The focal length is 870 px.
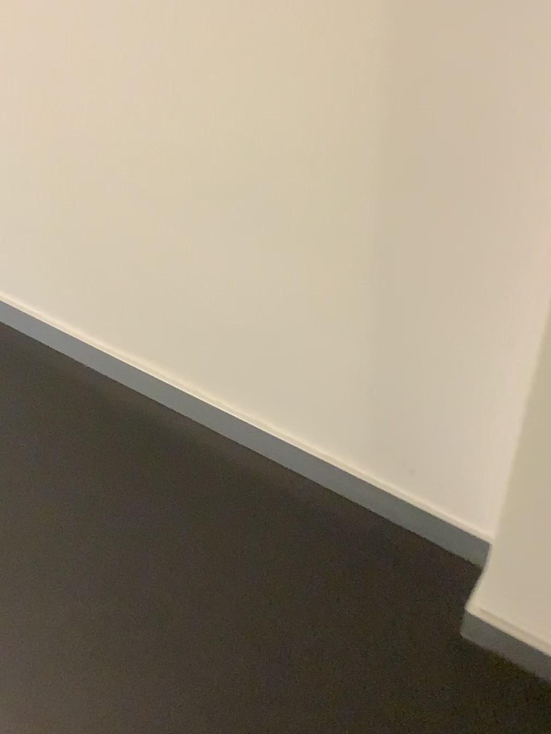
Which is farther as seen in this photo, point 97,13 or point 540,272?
point 97,13

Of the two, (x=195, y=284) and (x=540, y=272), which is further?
(x=195, y=284)

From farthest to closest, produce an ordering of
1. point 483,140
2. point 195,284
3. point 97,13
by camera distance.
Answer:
1. point 195,284
2. point 97,13
3. point 483,140

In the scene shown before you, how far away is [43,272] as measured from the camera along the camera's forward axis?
5.55 ft

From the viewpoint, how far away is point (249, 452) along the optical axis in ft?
5.37

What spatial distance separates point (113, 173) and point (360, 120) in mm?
498

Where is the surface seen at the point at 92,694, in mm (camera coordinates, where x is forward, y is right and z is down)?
(1348, -284, 510)

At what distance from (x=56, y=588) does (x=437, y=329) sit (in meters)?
0.79

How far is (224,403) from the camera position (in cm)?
161

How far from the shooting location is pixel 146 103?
122 cm

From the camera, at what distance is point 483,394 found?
1.20 meters

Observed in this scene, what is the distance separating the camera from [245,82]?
1.09 meters

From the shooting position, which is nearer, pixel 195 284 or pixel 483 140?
pixel 483 140

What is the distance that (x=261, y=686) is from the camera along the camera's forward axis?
1345mm

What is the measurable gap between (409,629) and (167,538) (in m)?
0.44

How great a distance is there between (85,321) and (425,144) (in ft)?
3.05

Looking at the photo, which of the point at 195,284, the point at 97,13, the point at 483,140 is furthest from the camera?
the point at 195,284

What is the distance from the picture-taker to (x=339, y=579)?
1463 millimetres

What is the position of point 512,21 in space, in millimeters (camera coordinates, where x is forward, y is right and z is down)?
(841, 226, -331)

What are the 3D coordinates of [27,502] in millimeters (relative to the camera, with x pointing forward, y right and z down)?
(1606, -461, 251)

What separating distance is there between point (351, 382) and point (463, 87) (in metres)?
0.55

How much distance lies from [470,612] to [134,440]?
715 mm

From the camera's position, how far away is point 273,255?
4.18ft
